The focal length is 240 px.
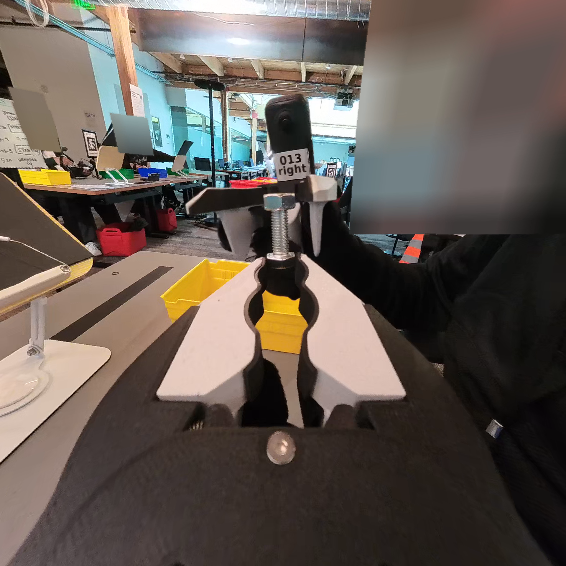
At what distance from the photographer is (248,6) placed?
9.288ft

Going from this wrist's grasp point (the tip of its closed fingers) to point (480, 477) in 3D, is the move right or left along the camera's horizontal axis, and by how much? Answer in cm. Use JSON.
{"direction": "right", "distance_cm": 4.0}

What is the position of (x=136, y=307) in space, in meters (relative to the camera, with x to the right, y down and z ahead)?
(-0.363, 0.061, 0.586)

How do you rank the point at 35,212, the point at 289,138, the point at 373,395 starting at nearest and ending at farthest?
1. the point at 373,395
2. the point at 289,138
3. the point at 35,212

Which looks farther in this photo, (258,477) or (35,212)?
(35,212)

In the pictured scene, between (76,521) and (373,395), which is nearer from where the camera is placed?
(76,521)

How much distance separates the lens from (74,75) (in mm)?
4650

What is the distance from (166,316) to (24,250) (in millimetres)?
271

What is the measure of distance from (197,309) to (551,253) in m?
0.34

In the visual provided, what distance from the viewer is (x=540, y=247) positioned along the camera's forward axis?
0.25m

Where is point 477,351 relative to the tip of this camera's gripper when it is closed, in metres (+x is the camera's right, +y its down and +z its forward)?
(0.224, 0.095, 0.122)

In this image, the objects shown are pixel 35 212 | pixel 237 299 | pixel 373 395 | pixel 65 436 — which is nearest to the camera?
pixel 373 395

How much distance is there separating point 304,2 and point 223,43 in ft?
4.38

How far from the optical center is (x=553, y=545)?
6.89 inches

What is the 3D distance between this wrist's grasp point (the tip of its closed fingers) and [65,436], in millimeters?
400

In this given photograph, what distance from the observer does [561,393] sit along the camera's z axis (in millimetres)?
188

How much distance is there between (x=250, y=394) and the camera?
74mm

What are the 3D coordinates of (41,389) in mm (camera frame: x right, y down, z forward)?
(-372, 164, 365)

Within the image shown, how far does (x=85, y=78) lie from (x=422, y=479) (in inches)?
288.93

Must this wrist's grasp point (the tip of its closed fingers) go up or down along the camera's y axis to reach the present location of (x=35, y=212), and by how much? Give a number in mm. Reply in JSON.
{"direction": "up", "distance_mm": 100}

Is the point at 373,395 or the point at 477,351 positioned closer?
the point at 373,395

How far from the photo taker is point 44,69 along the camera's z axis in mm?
4536

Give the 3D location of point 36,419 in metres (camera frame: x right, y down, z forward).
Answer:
(-0.343, 0.190, 0.330)

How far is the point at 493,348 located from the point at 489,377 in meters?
0.03

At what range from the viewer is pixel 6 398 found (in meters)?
0.35

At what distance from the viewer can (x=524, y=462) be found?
199mm

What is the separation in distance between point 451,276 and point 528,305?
114mm
